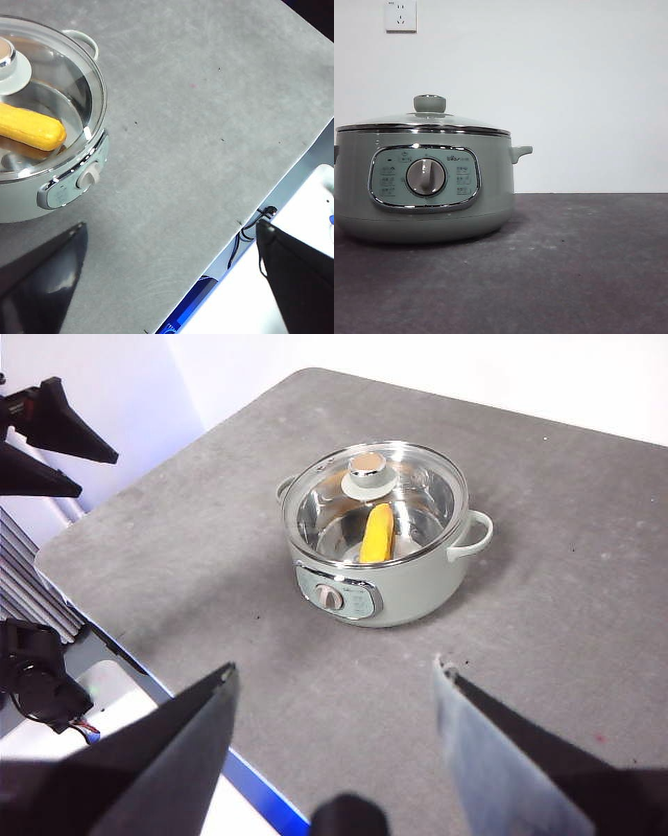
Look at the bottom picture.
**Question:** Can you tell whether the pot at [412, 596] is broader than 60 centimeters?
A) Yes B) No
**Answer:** B) No

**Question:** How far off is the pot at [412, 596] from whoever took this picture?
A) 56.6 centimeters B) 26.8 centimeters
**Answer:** A) 56.6 centimeters

